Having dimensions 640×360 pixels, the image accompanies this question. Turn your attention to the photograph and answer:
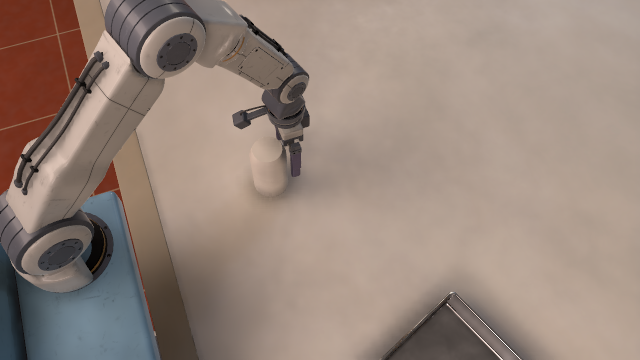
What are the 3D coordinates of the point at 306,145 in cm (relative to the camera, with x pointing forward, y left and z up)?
(119.0, 2.9, 7.3)

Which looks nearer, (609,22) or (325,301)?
(325,301)

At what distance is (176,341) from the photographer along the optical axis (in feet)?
3.261

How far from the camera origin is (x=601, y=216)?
1129 millimetres

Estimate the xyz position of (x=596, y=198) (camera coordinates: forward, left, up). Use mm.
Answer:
(1147, -567, -38)

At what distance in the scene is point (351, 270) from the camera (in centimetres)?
106.5

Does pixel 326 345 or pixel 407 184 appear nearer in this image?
pixel 326 345

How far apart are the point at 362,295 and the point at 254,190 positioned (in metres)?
0.303

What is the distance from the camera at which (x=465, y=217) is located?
1.121m

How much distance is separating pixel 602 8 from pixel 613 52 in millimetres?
140

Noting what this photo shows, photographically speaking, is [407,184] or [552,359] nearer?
[552,359]

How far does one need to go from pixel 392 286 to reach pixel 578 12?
860 millimetres

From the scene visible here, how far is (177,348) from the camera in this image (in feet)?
3.243

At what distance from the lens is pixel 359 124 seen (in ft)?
3.995

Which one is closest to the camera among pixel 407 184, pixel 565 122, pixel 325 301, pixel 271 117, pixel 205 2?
pixel 205 2

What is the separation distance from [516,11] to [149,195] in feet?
3.198

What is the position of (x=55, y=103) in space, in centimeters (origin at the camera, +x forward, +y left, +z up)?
(227.9, 107.8, 31.2)

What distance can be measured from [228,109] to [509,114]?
24.44 inches

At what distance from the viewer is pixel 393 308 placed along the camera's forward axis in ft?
3.391

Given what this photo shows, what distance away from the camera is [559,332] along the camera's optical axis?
3.346ft

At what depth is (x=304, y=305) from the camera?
3.388ft

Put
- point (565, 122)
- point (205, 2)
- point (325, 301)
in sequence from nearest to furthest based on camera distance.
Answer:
1. point (205, 2)
2. point (325, 301)
3. point (565, 122)

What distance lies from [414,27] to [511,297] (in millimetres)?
673
